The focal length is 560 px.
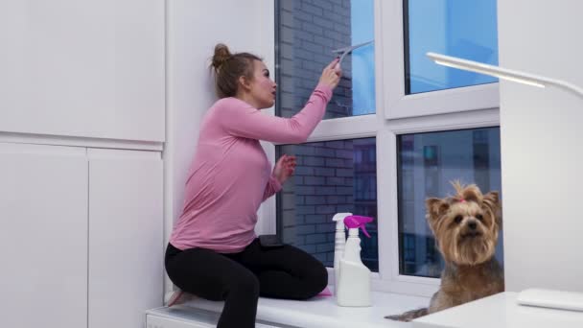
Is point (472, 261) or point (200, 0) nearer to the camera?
point (472, 261)

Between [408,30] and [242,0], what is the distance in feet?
2.31

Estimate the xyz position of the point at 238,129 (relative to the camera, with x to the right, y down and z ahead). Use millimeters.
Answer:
(-174, -111, 1833)

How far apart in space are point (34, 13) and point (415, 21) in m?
1.17

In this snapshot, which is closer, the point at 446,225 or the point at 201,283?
the point at 446,225

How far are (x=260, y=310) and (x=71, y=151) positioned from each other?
742mm

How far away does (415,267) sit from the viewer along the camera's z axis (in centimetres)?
185

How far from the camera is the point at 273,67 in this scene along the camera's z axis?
2.24 meters

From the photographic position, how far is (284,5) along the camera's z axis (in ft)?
7.39

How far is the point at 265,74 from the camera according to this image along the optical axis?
2008 mm

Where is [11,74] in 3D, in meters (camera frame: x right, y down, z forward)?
(-0.77, -0.25, 1.54)

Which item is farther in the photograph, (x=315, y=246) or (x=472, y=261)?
(x=315, y=246)

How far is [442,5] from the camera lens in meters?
1.81

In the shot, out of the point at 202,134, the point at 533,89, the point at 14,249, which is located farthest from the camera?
the point at 202,134

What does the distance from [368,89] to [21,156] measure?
3.73 ft

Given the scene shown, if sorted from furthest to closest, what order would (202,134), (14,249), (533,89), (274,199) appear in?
(274,199) > (202,134) > (14,249) > (533,89)

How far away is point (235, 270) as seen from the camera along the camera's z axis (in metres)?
1.60

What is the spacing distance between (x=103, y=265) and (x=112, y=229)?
0.37ft

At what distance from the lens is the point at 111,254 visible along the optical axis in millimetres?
1761

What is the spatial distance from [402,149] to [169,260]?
0.85 meters

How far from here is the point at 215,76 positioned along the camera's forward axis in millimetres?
2088

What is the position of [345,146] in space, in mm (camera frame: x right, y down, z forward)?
(198, -65, 2051)

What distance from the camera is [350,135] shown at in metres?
2.00
